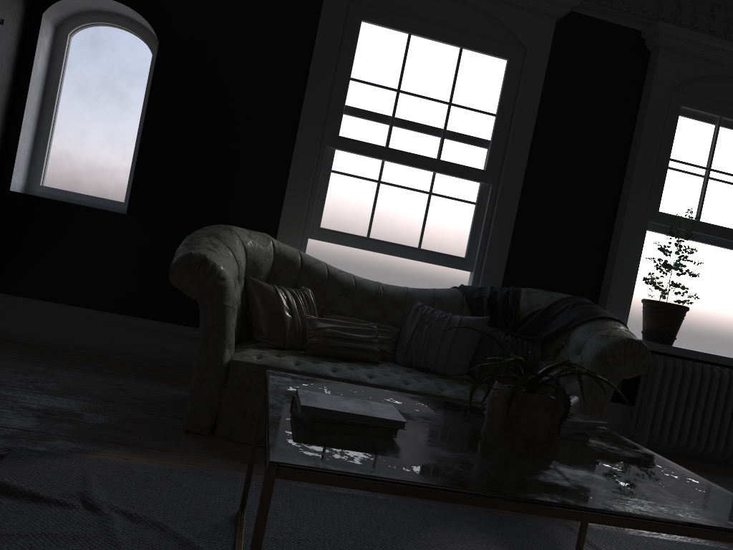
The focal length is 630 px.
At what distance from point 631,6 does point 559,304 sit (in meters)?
2.78

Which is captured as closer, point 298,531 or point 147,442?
point 298,531

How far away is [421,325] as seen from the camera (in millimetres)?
4239

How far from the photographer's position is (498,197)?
5095mm

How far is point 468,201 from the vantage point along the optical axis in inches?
203

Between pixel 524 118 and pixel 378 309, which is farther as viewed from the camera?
pixel 524 118

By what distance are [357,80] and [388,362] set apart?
2236 mm

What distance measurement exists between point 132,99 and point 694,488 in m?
4.75

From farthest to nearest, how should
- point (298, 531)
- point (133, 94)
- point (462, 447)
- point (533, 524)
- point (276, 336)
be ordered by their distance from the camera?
1. point (133, 94)
2. point (276, 336)
3. point (533, 524)
4. point (298, 531)
5. point (462, 447)

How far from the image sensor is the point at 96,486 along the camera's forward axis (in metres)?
2.40

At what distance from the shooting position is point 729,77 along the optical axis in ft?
17.7

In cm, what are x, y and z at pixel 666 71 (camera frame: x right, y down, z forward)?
(248, -179, 526)

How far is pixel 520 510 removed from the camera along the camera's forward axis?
1477 mm

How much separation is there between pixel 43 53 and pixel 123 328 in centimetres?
215

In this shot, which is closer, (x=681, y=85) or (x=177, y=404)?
(x=177, y=404)

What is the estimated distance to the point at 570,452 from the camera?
2.06m

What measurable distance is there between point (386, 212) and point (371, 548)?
10.3 ft

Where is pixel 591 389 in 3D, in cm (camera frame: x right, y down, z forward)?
(130, 59, 366)

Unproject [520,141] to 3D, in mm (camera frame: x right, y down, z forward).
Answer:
(1232, -1173, 5094)

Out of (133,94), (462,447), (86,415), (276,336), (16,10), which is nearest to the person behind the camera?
(462,447)

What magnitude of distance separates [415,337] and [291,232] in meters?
1.34

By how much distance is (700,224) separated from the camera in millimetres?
5420

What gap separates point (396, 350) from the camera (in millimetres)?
4286
